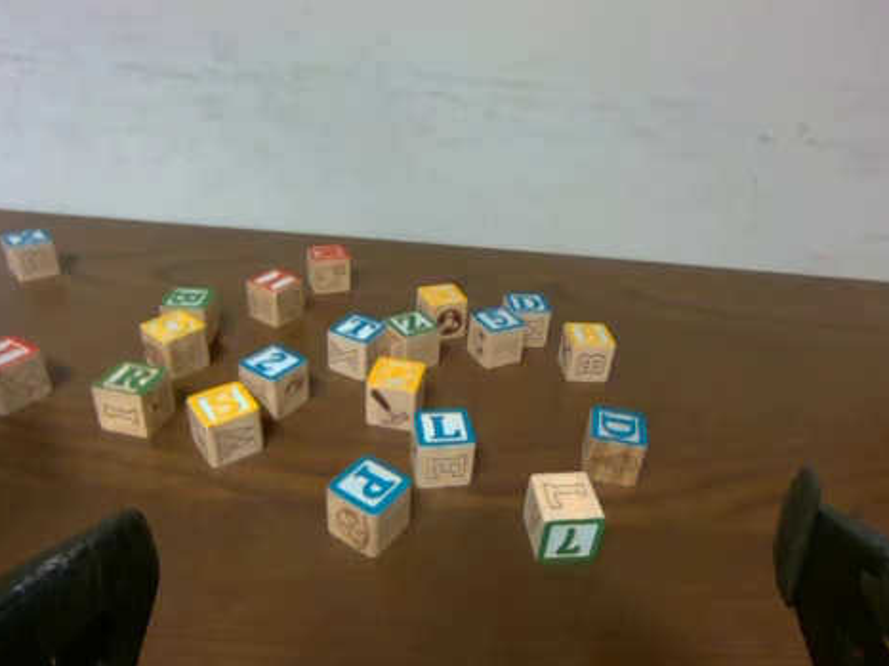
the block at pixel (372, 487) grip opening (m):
0.042
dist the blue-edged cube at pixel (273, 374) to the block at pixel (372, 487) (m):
0.109
